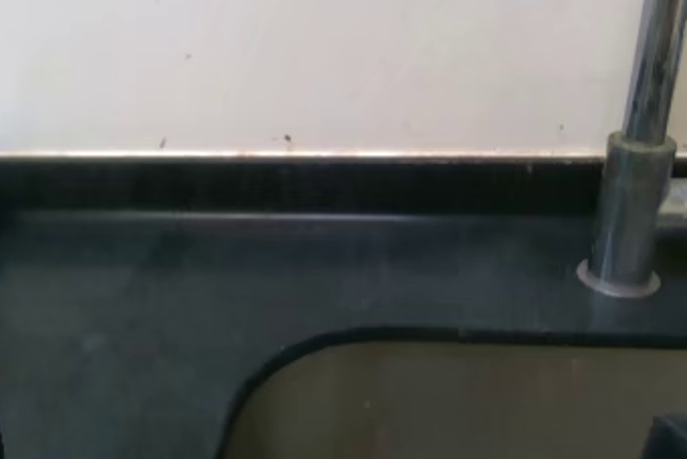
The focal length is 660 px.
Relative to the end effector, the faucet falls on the right.
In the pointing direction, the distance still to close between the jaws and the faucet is 0.26 meters.
